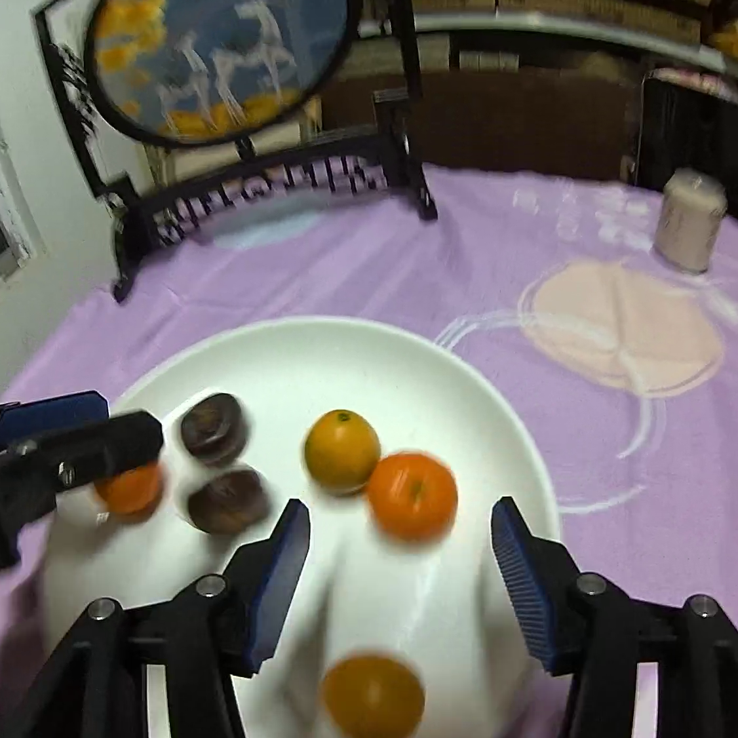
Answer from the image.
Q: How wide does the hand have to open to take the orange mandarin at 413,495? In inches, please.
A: approximately 1.4 in
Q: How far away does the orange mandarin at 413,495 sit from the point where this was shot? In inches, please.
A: approximately 6.1 in
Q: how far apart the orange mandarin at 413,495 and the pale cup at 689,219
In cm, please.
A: approximately 34.4 cm
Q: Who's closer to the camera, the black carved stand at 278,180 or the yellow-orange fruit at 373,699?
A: the yellow-orange fruit
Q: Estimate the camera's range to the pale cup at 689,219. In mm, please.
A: approximately 267 mm
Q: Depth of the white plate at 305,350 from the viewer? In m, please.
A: approximately 0.228 m
